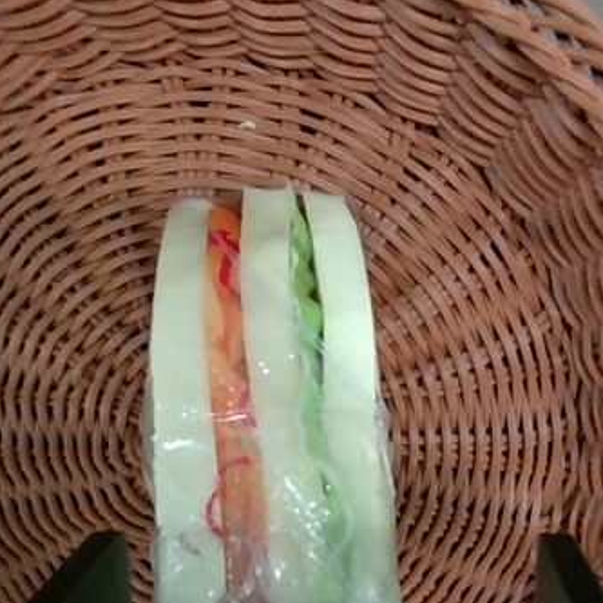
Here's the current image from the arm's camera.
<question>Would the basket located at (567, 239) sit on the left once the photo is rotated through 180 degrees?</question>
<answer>yes</answer>
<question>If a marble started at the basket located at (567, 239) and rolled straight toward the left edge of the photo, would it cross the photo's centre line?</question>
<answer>yes</answer>
